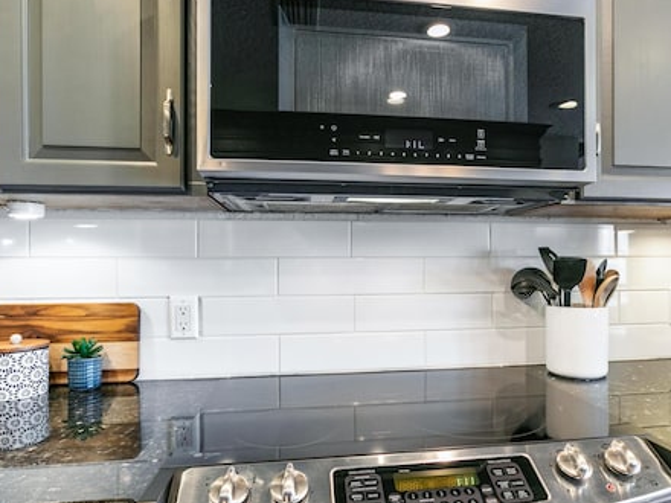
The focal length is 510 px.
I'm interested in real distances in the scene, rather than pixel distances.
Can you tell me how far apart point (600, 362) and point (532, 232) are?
1.33ft

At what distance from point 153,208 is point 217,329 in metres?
0.35

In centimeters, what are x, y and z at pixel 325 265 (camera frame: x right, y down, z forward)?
(-2, 4, 140)

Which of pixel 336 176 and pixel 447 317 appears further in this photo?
pixel 447 317

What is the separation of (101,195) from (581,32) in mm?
1022

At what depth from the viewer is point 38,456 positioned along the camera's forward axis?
0.86m

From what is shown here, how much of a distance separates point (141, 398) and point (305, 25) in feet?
2.94

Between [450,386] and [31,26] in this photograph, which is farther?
[450,386]

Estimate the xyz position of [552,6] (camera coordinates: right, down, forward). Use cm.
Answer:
(43, -48, 99)

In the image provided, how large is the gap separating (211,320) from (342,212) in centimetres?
45

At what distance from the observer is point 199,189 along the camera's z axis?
3.47 feet

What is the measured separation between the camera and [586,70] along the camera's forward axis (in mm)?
999

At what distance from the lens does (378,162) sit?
95cm

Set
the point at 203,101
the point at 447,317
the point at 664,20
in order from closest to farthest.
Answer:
the point at 203,101
the point at 664,20
the point at 447,317

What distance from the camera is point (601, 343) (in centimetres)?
126

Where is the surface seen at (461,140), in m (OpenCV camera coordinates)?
(0.24, -0.21, 0.95)

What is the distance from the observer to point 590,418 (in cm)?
98

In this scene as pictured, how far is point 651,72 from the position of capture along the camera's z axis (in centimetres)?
112

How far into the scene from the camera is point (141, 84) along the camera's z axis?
1.04 m

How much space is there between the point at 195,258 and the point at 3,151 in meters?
0.48

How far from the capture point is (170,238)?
137 centimetres

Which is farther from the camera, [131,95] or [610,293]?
[610,293]

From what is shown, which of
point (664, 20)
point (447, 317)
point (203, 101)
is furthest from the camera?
point (447, 317)
